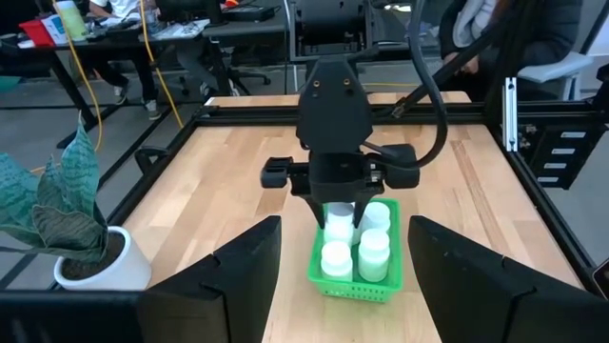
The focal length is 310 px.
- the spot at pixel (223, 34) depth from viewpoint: 41.7 inches
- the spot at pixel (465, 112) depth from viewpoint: 28.8 inches
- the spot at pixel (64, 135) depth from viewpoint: 110.3 inches
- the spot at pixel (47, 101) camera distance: 138.0 inches
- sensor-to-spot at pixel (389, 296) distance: 14.9 inches
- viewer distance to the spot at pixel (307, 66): 11.6 inches
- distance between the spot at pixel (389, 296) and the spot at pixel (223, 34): 39.8 inches
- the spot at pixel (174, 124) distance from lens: 111.7 inches
